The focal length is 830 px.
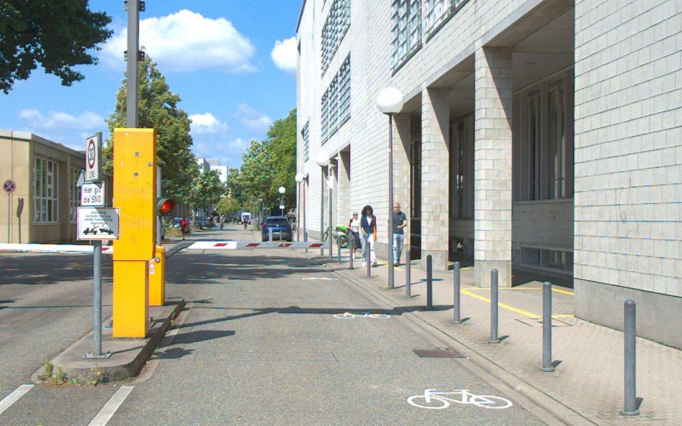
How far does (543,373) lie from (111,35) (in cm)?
1629

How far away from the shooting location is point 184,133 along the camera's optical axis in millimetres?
51391

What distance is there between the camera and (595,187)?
11.7 m

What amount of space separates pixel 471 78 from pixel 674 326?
489 inches

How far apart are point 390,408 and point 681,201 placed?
4.64 meters

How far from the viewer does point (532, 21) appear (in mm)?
15061

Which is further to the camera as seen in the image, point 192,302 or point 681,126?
point 192,302

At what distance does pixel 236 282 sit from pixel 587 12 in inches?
383

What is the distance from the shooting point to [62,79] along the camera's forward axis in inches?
978

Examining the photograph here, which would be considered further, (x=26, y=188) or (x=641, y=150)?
(x=26, y=188)

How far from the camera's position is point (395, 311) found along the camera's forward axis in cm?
1348

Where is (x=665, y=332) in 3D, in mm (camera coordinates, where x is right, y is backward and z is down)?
(3755, -9789, 1318)

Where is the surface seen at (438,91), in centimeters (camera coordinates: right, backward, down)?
(262, -2260, -313)

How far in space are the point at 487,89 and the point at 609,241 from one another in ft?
21.8

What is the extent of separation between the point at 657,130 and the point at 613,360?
287cm

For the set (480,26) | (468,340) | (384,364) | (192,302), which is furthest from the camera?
(480,26)

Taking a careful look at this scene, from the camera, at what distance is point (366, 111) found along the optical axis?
3383cm

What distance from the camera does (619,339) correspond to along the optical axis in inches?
393

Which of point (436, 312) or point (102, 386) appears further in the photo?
point (436, 312)

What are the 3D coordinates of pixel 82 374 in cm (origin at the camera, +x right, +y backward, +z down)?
(-229, -725, 136)

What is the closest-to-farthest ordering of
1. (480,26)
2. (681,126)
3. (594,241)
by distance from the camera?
(681,126) < (594,241) < (480,26)

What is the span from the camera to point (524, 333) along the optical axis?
34.8ft

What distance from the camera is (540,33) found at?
16.2 meters
